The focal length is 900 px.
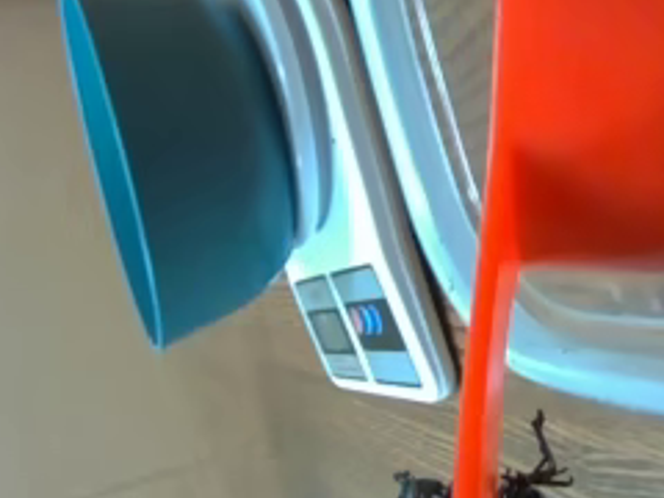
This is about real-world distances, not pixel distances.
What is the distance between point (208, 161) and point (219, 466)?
3.032 ft

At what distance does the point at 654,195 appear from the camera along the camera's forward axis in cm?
8.5

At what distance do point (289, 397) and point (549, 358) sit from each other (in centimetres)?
58.8

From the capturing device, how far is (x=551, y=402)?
0.978 ft

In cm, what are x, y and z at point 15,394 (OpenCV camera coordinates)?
(-36.1, 16.8, 114.3)

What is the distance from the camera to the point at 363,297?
394 mm

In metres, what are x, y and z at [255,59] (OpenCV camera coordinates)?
(-0.029, -0.077, 0.371)

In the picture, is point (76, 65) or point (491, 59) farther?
point (76, 65)

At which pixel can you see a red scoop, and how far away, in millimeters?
[657,12], 81 millimeters

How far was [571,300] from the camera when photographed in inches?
5.74

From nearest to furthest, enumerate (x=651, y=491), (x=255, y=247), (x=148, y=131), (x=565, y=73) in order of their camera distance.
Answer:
(x=565, y=73) → (x=651, y=491) → (x=148, y=131) → (x=255, y=247)

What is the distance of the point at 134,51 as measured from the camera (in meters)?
0.35

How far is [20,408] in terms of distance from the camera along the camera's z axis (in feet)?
3.76

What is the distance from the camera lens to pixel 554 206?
8.7 cm

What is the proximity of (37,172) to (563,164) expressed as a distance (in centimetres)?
113.9

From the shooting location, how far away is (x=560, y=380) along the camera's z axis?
0.13 meters

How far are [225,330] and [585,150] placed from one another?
85.5cm

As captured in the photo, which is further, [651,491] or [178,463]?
[178,463]
